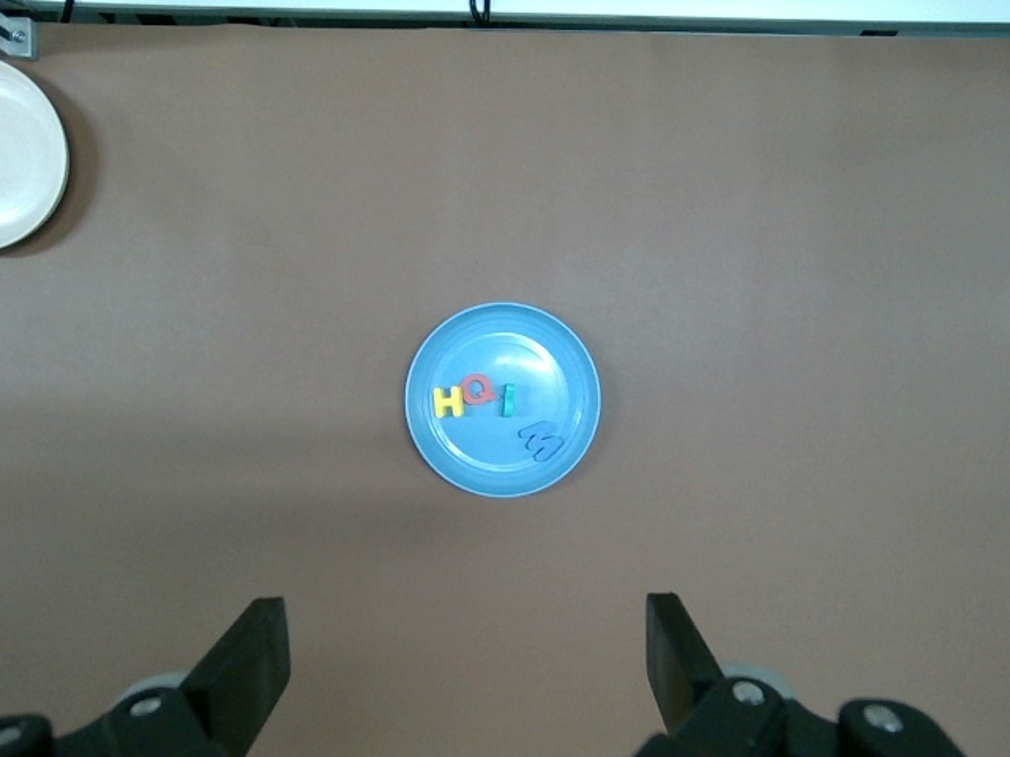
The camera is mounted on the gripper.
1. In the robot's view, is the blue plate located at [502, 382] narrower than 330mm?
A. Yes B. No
A
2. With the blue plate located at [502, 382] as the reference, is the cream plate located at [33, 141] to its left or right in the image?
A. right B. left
B
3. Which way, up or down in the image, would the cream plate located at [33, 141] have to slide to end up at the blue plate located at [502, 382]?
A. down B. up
A
